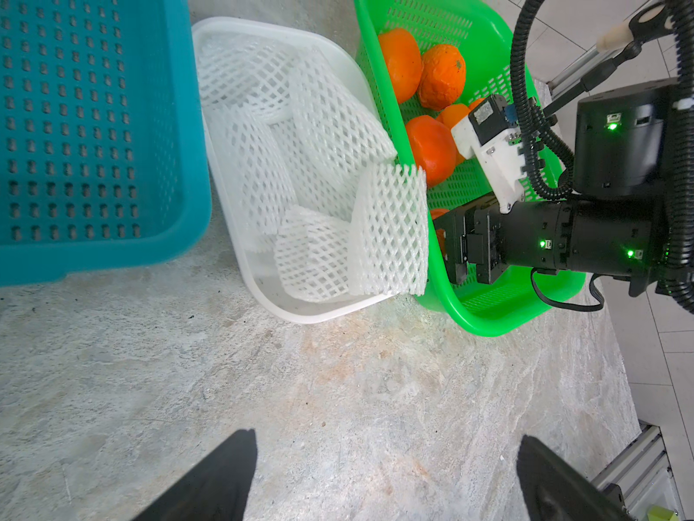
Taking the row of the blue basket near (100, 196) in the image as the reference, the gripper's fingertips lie below it.
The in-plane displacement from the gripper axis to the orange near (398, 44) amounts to 0.01 m to the right and 0.15 m up.
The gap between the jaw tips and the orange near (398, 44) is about 0.37 m.
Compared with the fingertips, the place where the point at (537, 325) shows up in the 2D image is higher.
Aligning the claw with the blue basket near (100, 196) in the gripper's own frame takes 0.22 m to the left and 0.04 m up.
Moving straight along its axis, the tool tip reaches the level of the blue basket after 0.16 m.
